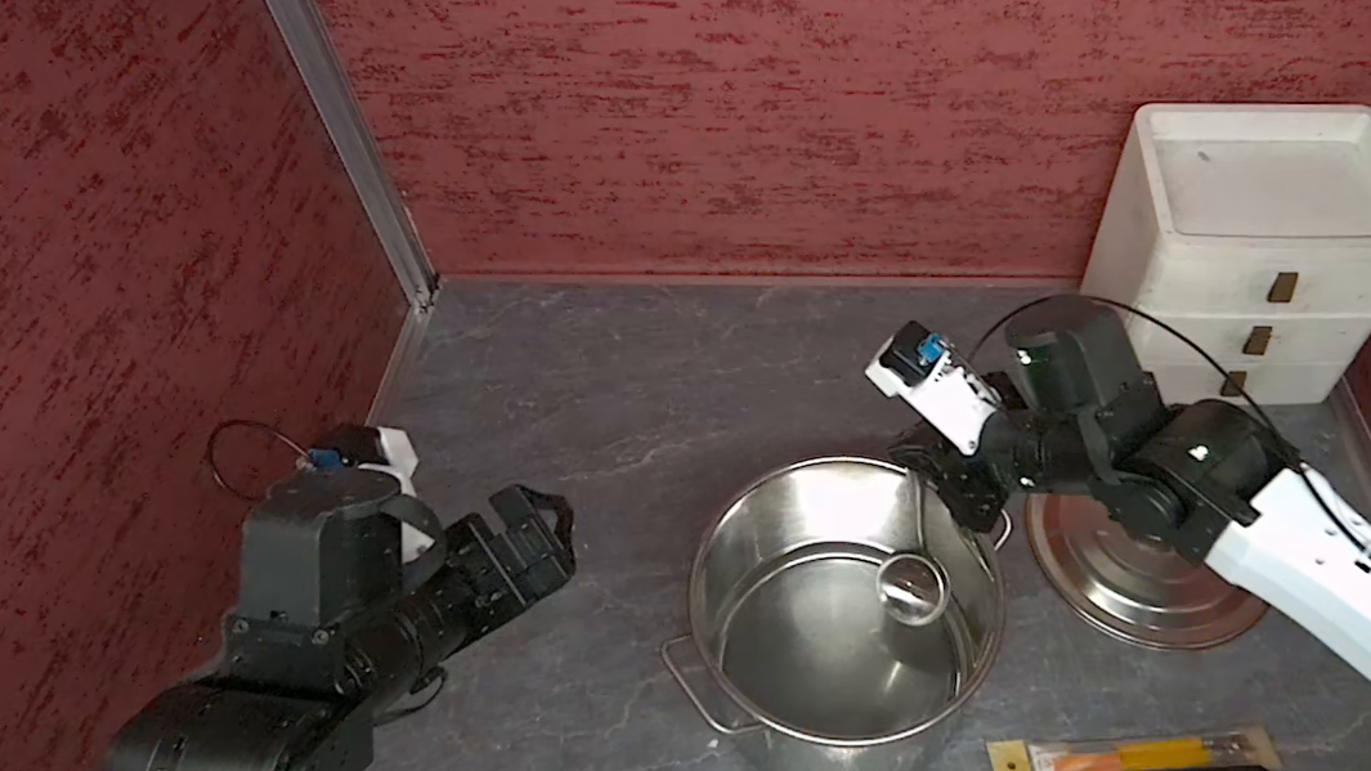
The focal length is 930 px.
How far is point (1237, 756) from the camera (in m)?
0.843
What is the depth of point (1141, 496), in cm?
50.9
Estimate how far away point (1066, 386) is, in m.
0.556
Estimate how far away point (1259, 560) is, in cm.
48.6
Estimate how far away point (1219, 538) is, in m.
0.496
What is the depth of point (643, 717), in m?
0.873
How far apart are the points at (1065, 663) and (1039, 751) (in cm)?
9.8
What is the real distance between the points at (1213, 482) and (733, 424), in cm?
68.1
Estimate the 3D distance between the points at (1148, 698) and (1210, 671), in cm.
7.1
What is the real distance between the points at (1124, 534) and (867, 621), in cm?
29.4
